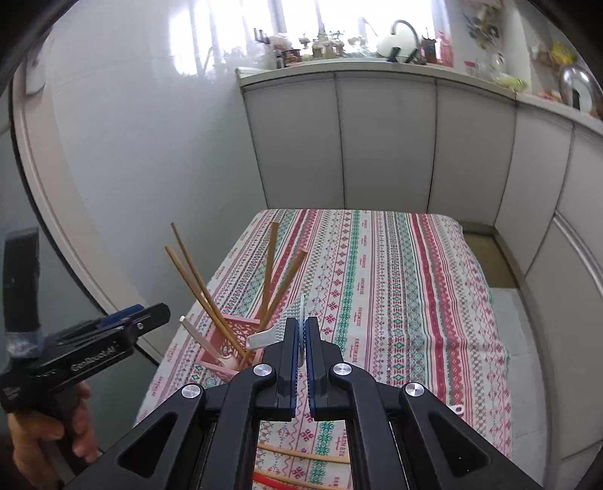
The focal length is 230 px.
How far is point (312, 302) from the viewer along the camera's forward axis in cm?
42.3

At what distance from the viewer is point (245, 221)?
3.254 feet

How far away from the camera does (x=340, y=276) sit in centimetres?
46.2

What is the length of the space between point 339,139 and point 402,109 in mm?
298

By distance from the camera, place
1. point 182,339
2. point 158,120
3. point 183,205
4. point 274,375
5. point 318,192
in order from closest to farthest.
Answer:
point 274,375
point 182,339
point 158,120
point 183,205
point 318,192

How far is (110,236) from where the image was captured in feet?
1.265

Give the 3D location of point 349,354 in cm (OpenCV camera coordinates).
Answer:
(7.0, 13.5, 33.2)

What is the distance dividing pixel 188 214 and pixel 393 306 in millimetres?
614

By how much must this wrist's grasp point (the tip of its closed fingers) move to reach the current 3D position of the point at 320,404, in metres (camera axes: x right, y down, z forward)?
(0.005, 0.010, -0.062)

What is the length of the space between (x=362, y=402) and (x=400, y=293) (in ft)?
1.259

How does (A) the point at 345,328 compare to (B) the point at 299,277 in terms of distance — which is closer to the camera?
(A) the point at 345,328

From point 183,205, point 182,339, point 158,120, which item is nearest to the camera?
point 182,339

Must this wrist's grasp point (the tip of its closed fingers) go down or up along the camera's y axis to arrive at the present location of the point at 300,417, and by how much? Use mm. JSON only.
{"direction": "down", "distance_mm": 171}

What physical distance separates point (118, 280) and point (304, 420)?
1.238ft

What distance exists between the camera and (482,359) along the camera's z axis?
0.268m

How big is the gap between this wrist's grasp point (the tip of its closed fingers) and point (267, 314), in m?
0.127

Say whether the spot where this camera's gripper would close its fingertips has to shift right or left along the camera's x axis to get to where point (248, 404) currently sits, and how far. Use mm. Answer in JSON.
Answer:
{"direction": "left", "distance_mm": 18}

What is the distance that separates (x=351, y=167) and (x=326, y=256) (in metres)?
0.609

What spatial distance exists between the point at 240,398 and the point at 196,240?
2.355 feet

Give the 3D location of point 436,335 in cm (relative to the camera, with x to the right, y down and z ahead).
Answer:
(22.0, 11.5, 32.4)

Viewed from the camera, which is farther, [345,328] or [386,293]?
[386,293]

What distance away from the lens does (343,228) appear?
579mm

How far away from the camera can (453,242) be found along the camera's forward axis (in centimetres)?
48.5

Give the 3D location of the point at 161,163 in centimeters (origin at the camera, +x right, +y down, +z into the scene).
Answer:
(-38.2, -27.5, 49.9)

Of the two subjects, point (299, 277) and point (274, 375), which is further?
point (299, 277)

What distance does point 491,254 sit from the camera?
863 mm

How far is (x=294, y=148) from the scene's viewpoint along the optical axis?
36.85 inches
